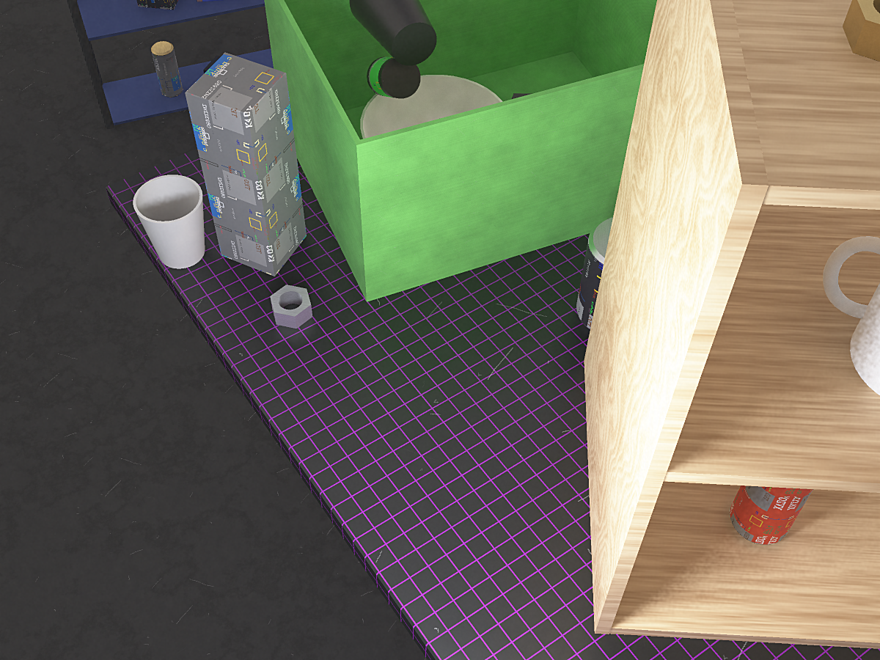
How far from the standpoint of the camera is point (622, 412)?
2.646 ft

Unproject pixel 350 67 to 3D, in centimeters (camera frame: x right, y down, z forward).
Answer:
(-10.7, -31.1, 125.7)

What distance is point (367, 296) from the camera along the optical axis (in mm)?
1114

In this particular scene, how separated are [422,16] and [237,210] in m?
0.273

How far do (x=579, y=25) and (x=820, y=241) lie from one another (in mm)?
625

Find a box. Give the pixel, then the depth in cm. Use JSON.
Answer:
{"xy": [248, 160], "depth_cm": 101.1}

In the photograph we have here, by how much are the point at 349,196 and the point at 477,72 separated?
38.4 centimetres

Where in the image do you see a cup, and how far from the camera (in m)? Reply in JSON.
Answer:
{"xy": [397, 28], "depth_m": 1.070}

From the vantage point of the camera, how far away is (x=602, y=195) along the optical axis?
1.143 metres

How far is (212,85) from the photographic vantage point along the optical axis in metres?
0.986

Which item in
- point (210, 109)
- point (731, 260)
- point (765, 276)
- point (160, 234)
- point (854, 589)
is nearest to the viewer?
point (731, 260)

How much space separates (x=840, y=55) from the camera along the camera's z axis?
544mm

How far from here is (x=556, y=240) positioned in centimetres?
117.1

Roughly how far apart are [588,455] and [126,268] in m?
1.540

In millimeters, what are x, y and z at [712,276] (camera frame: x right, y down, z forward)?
(138, -27, 535)

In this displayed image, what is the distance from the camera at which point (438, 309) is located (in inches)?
43.89

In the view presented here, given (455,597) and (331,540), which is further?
(331,540)

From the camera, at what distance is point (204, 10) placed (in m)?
2.435

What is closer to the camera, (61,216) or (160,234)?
(160,234)
